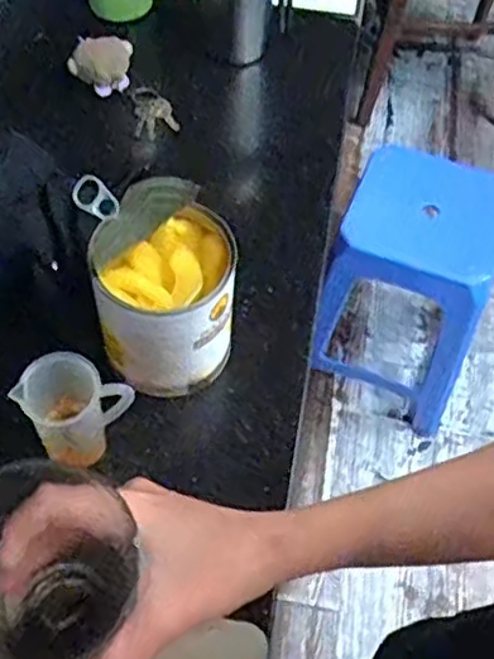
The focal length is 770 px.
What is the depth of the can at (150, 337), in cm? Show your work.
Opposite edges: (93, 175), (140, 392)
Physical size ~ 15.7 cm
Size in pixels = sqrt((140 - 93)**2 + (392 - 175)**2) = 222 px
Depth = focal length * physical size / size in pixels = 770 * 15.7 / 222 = 54.5 cm
